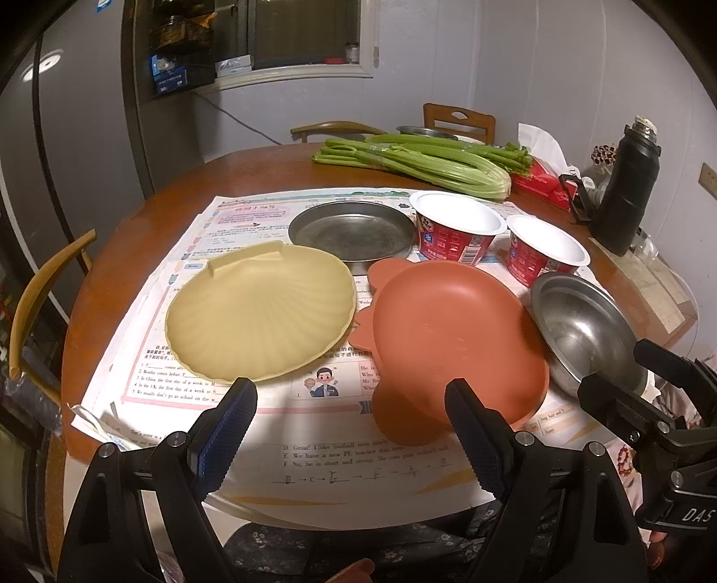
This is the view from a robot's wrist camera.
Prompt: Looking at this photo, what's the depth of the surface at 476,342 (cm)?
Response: 20.5 centimetres

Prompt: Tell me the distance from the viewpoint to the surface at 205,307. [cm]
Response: 21.2 centimetres

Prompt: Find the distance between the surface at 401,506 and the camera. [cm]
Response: 12.4 centimetres

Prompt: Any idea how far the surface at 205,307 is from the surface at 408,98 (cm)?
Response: 153.5 centimetres

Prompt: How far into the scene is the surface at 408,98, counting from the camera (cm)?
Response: 116.6 centimetres

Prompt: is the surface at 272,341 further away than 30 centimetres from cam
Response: no

